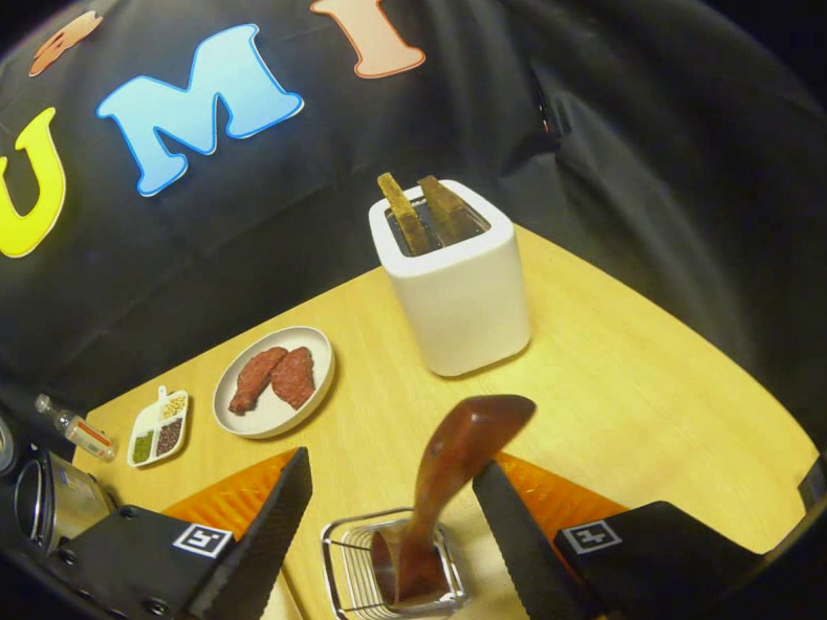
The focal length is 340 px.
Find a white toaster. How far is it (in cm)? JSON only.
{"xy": [459, 287], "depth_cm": 27.5}
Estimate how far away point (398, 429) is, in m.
0.333
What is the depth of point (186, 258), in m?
0.565
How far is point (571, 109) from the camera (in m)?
0.528
